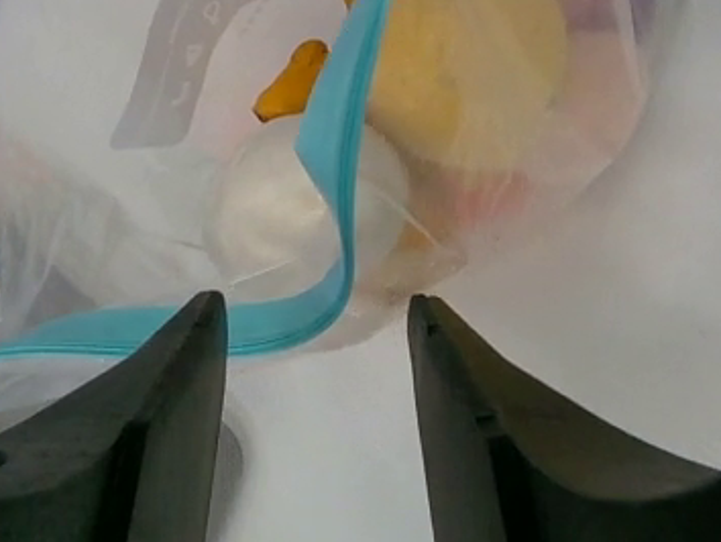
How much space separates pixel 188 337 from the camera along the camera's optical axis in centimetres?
11.4

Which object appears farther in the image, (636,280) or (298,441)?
(298,441)

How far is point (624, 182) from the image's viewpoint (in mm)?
326

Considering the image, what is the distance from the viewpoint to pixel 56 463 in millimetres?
70

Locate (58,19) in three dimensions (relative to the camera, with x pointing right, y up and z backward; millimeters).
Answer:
(-225, 187, -569)

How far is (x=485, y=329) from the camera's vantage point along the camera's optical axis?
0.367 m

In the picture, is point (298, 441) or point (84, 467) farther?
point (298, 441)

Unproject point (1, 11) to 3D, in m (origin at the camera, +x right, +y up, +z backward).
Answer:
(-0.292, 0.211, -0.619)

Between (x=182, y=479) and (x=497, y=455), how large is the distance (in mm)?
41

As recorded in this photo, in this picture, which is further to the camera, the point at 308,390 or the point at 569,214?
the point at 308,390

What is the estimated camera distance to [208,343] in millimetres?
119

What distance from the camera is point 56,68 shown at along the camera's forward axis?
0.571m

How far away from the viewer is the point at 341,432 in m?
0.418

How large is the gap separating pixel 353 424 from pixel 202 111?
20.7 centimetres

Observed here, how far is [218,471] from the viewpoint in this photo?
47.2 cm

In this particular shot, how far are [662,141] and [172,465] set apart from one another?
276mm

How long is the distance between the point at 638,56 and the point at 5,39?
0.506 metres
